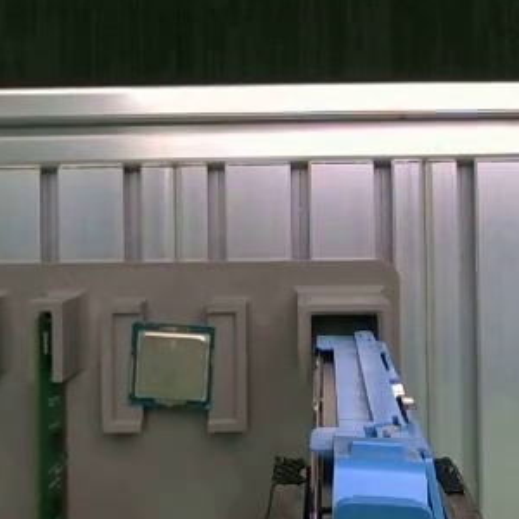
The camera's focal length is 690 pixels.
[request] I'm curious how wide the processor chip is. Report lengths in cm. Leave out the unit.
[reply] 3.6
[request] Which is nearer to us in this shot, the disk or the green memory stick?
[reply] disk
[request] Judging from the image, how far is the disk at x=367, y=440 from the processor chip at x=172, y=365 in cm? Leave out the unit.
[reply] 17.8
